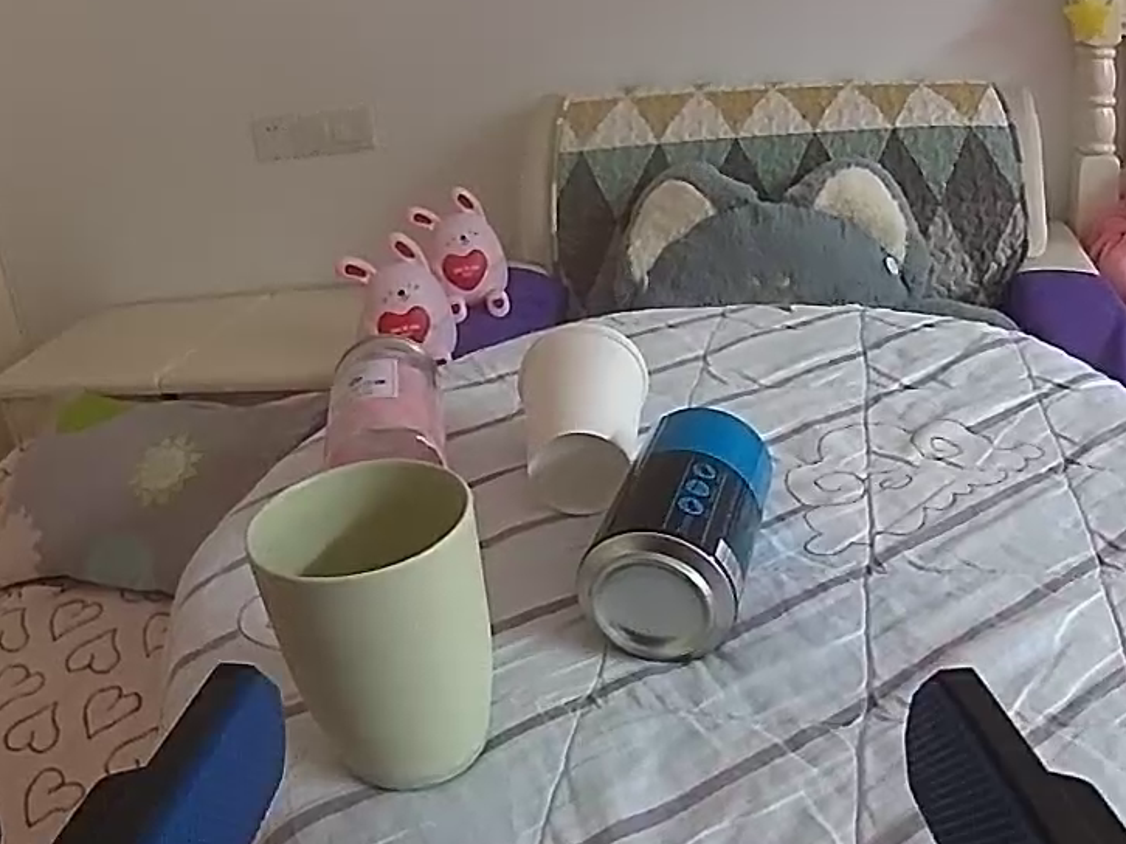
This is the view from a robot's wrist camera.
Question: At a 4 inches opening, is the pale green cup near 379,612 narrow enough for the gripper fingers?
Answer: Yes

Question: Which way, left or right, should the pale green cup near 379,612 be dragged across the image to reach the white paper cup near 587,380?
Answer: right

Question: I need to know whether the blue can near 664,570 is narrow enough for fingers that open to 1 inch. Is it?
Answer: No

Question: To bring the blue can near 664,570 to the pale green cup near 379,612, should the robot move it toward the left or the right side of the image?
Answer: left

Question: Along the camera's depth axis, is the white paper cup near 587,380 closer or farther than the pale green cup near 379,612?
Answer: farther

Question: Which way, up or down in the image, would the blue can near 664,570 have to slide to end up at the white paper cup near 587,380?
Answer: up

